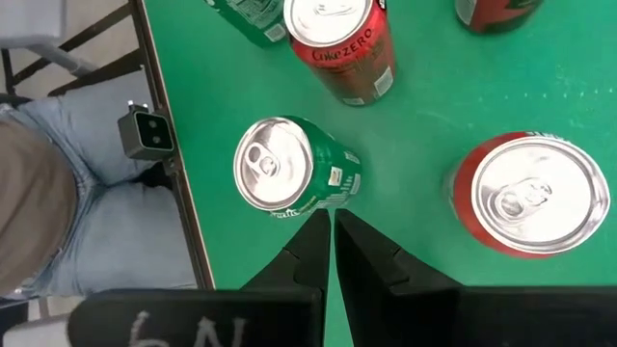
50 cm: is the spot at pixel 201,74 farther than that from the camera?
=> no
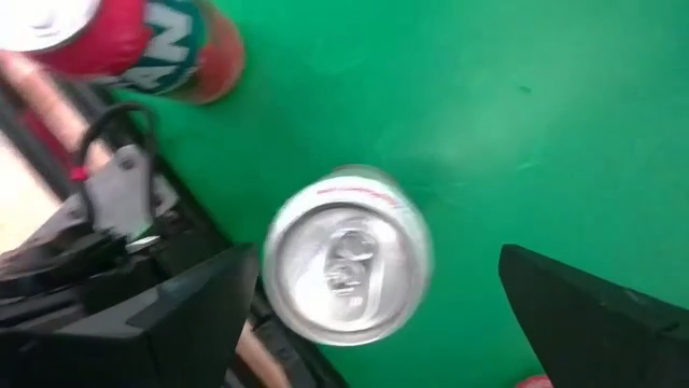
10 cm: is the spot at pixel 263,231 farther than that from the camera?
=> yes
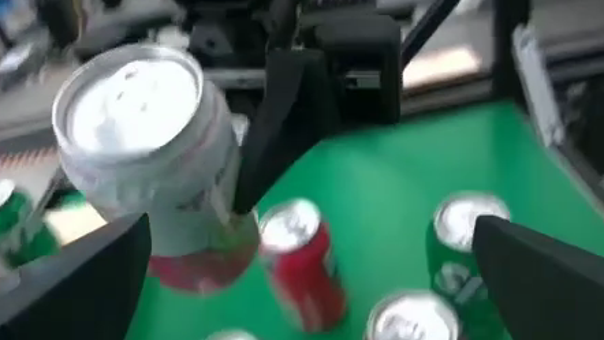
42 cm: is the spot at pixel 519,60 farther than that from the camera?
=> yes
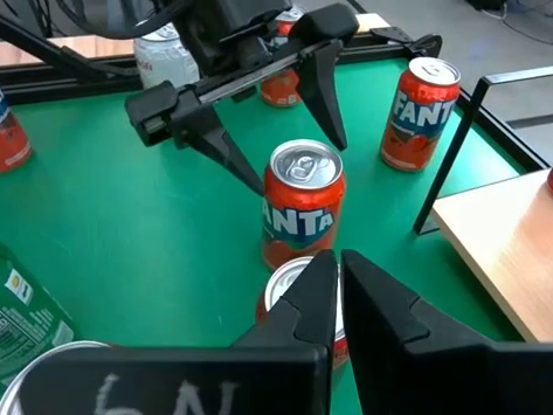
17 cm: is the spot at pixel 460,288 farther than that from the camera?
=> yes
